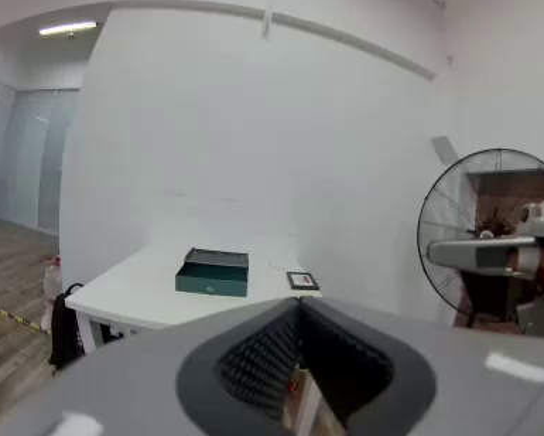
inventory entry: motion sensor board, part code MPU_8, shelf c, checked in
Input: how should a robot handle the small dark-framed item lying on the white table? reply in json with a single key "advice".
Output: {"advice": "grip it gently by the edges of the frame and avoid pressing on the middle"}
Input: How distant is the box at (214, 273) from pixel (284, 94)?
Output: 93.1 cm.
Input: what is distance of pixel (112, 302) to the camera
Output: 51.5 cm.
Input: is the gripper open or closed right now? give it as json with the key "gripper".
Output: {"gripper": "open"}
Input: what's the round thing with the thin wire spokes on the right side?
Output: it looks like a large fan with a round wire guard.
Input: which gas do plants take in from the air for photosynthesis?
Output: carbon dioxide
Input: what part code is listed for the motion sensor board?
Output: the part code listed is MPU_8.
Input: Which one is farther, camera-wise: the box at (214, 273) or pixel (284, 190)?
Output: Pixel (284, 190).
